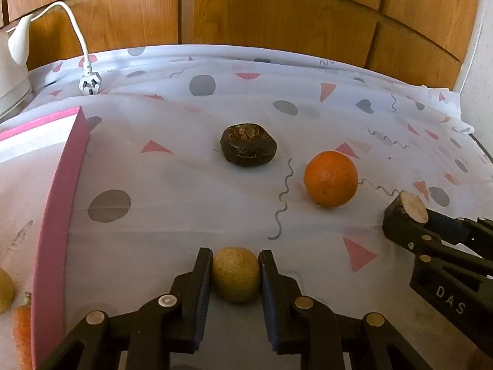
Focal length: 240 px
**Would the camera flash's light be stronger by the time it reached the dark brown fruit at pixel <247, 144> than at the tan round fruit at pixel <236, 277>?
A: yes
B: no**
B

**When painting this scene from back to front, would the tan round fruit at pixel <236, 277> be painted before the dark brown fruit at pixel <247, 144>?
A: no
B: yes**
A

